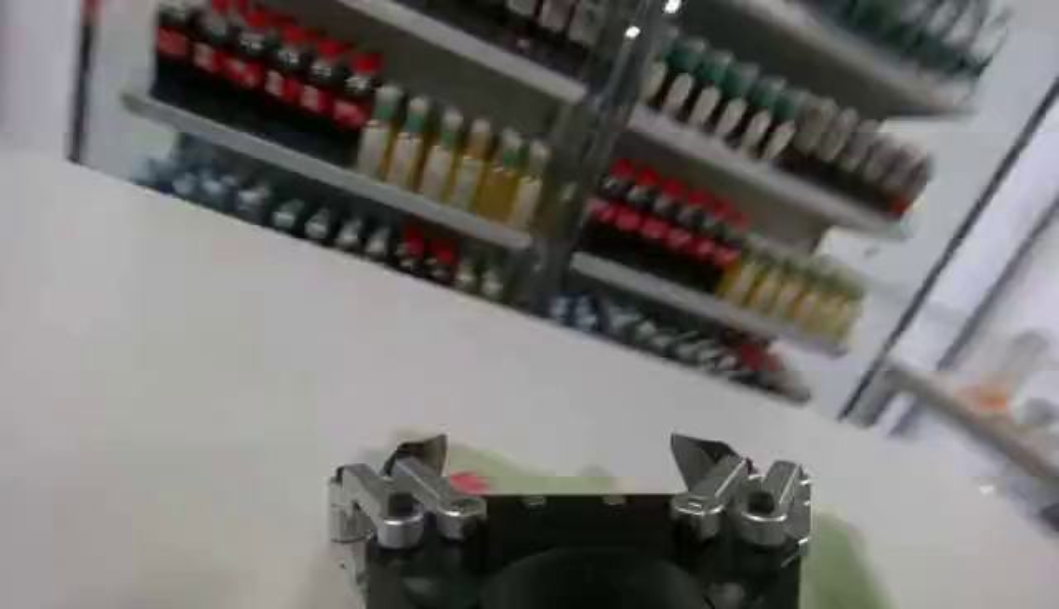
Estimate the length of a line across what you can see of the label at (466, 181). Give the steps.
True span: about 11.3 cm
Endpoints: (459, 206), (473, 159)
Apparent span = sqrt((473 - 459)^2 + (206 - 159)^2) = 49 px
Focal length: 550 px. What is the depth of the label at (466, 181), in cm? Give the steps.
Depth = focal length * true span / apparent span = 550 * 11.3 / 49 = 126.8 cm
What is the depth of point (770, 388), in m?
1.579
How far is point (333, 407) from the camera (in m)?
0.342
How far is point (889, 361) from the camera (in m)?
1.392
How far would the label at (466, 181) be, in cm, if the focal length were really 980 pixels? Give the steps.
Depth = focal length * true span / apparent span = 980 * 11.3 / 49 = 226.0 cm
